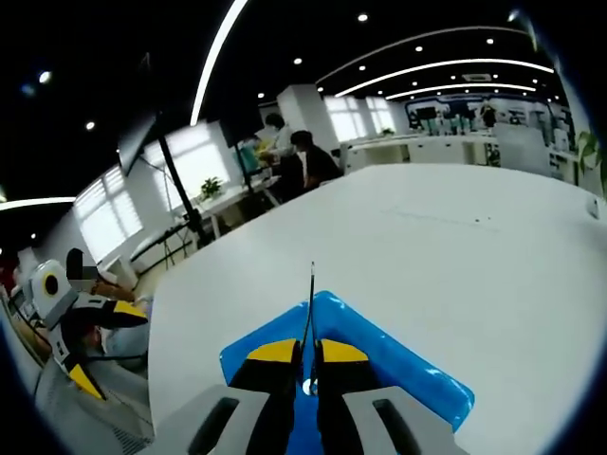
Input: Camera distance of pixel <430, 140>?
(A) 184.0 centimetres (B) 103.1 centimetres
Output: A
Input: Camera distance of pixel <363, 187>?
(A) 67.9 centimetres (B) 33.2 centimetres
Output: A
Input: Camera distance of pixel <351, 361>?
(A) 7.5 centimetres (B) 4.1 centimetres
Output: A
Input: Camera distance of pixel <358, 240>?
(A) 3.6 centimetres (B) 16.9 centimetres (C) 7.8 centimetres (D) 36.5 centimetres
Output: D
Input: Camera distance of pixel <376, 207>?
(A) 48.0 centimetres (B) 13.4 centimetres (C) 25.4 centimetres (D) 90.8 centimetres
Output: A
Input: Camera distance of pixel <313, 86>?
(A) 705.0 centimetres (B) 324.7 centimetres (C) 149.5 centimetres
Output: B
